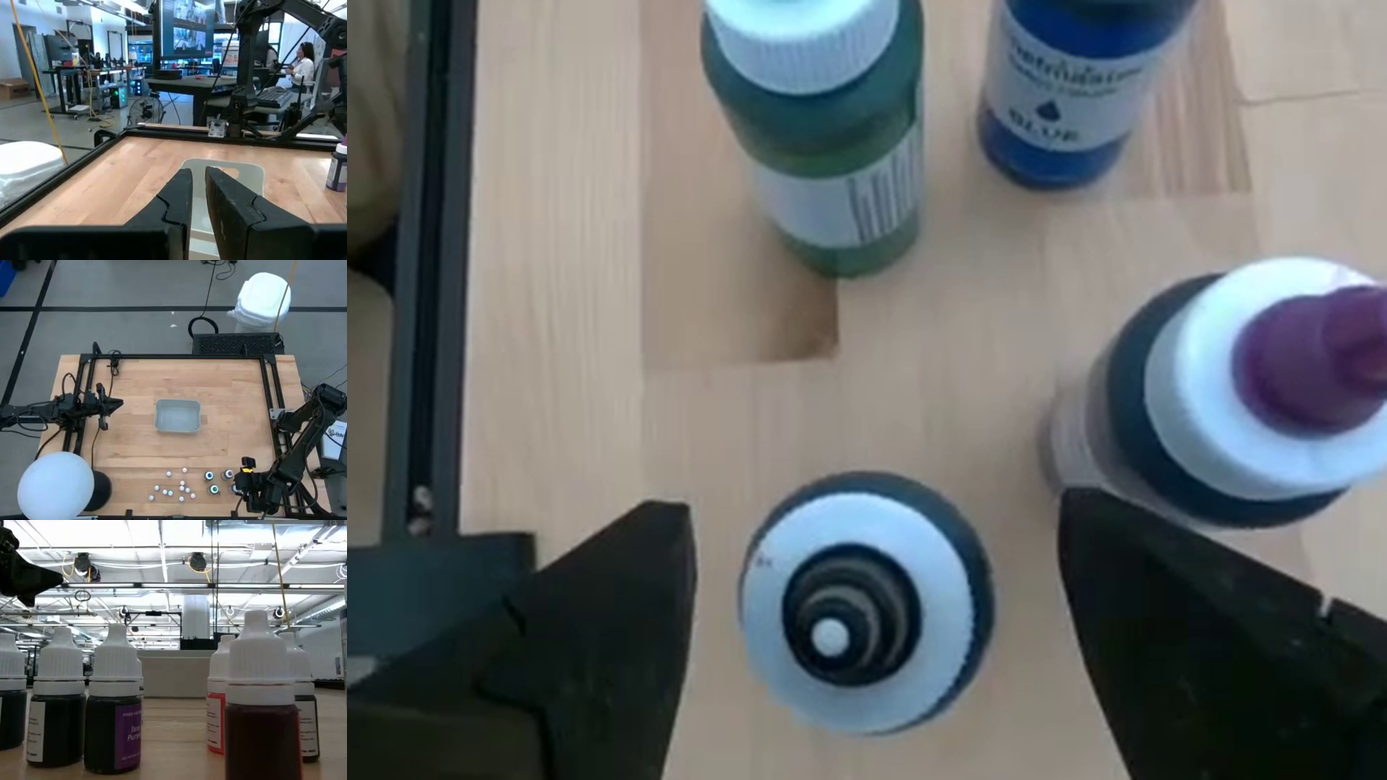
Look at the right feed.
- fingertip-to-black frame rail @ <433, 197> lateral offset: 10 cm to the left
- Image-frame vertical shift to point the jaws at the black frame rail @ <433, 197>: up
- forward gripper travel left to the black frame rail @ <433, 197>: 13 cm
